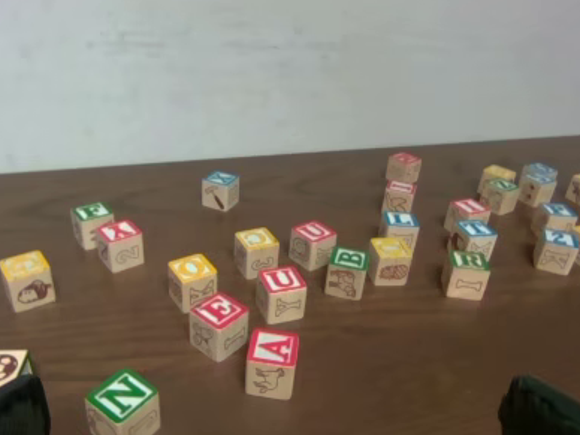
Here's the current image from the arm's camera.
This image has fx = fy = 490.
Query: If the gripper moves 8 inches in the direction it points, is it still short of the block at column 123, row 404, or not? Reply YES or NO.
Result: NO
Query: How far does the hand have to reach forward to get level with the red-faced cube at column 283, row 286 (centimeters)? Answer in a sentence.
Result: Counting only the direction the gripper points, the red-faced cube at column 283, row 286 is ahead of the jaw tips by 23.4 centimeters.
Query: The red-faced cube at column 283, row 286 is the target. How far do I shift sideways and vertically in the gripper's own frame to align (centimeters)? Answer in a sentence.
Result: To center the red-faced cube at column 283, row 286 on the tool axis, the gripper moves 0.9 centimeters to the right and 12.2 centimeters down.
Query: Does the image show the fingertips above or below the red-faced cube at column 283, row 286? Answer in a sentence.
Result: The fingertips appear below the red-faced cube at column 283, row 286 in the image.
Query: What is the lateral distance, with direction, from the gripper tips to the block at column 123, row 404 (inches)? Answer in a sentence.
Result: To line the gripper up with the block at column 123, row 404, it needs to move 3.1 inches to the left.
